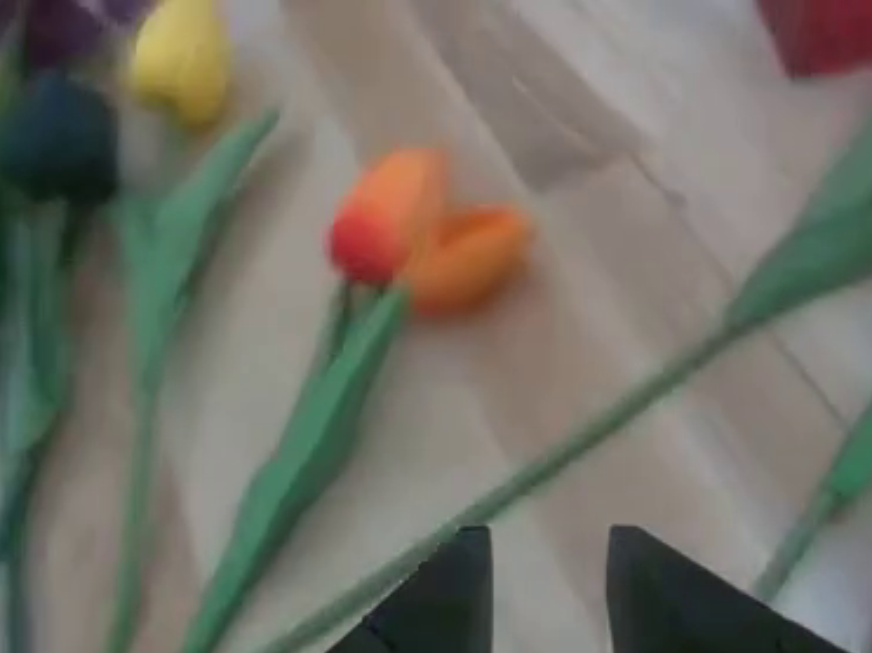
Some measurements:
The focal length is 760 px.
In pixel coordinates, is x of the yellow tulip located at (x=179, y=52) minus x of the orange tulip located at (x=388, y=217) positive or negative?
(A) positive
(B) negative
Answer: B
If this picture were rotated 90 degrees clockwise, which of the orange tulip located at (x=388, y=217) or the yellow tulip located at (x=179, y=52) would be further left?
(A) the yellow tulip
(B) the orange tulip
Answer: B
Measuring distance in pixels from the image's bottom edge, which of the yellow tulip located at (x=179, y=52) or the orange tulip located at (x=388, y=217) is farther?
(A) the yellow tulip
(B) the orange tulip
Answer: A
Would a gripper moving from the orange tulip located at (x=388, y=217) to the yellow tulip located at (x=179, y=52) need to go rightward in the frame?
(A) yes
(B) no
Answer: B
